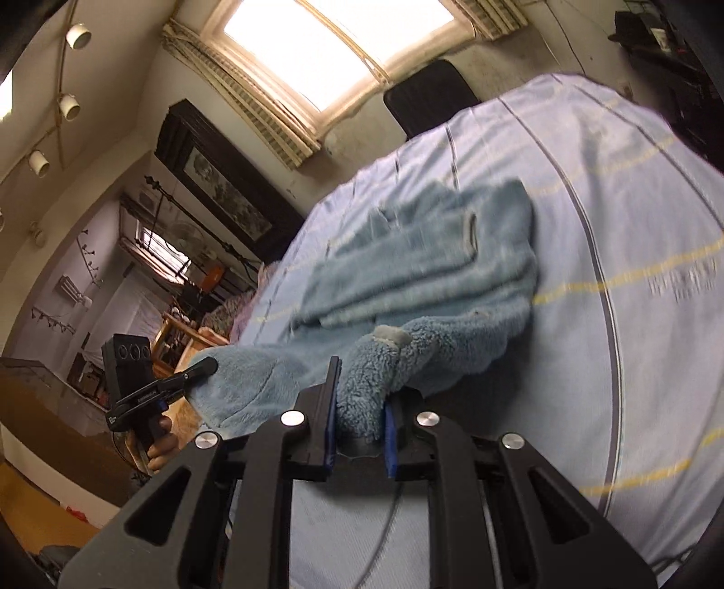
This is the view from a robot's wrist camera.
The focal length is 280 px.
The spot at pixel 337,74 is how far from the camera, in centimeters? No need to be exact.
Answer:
117 cm.
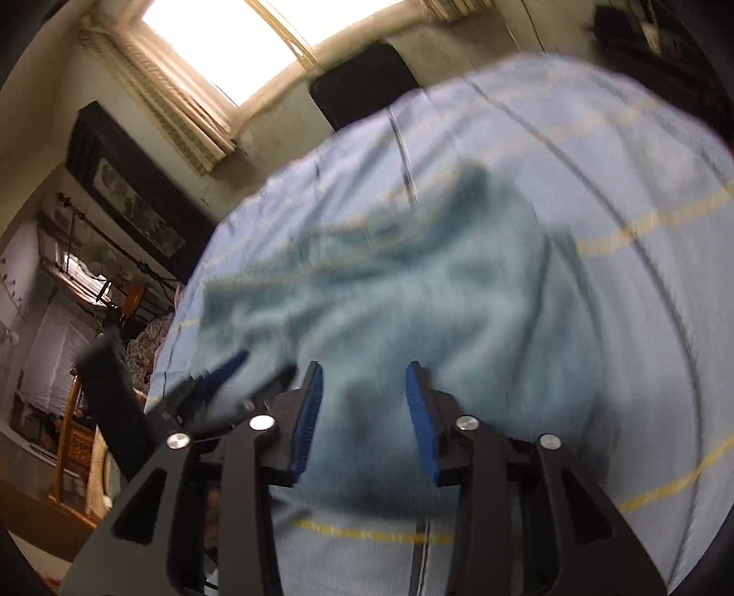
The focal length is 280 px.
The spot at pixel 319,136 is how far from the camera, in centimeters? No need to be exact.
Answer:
117 cm.
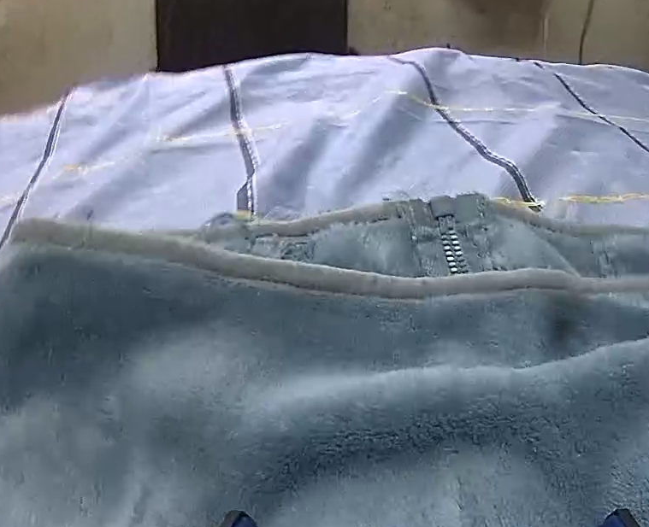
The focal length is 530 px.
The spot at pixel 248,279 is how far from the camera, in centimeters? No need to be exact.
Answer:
16 cm.
